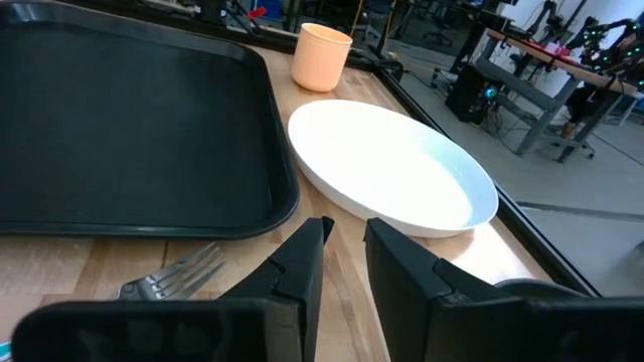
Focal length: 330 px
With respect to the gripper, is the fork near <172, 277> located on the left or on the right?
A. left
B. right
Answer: A. left
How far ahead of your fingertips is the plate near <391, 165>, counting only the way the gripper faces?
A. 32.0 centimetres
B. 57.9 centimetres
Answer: A. 32.0 centimetres
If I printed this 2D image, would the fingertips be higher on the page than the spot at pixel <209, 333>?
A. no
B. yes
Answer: B. yes
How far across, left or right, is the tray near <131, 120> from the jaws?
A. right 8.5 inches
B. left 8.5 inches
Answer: B. left 8.5 inches
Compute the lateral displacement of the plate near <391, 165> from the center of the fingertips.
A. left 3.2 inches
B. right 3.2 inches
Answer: B. right 3.2 inches
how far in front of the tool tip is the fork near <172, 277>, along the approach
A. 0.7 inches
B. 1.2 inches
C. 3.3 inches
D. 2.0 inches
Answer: C. 3.3 inches
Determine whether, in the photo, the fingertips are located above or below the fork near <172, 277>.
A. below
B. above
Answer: B. above
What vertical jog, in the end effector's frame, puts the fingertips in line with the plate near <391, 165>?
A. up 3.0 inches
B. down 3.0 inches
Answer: B. down 3.0 inches
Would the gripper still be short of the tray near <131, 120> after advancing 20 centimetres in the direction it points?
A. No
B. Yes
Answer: B. Yes
